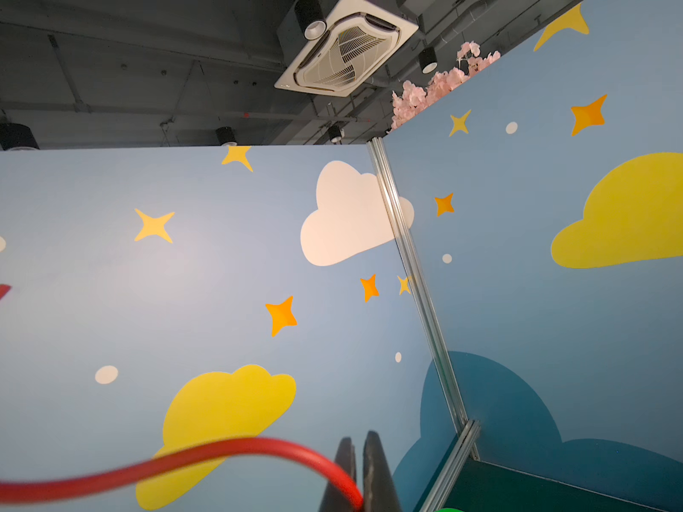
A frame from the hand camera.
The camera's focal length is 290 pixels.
Question: Can you tell how far the spot at pixel <375, 202> is from the camera? Tell me briefly.
Answer: Close to 30.3 in.

Question: whats closer to the camera the spot at pixel <413, 336> or the spot at pixel <519, 318>
Answer in a sentence.
Answer: The spot at pixel <519, 318> is nearer.

Question: Distance of the spot at pixel <401, 141> relative to the spot at pixel <54, 468>? Tell me briefly.
Answer: Estimated: 32.6 in.

Question: Can you tell me whether the spot at pixel <401, 141> or the spot at pixel <54, 468> is closer to the camera? Tell me briefly.
Answer: The spot at pixel <54, 468>, by the look of it.

Question: Tell me if the spot at pixel <360, 215> is nearer to the camera than 60 in. Return a boolean.
Answer: true

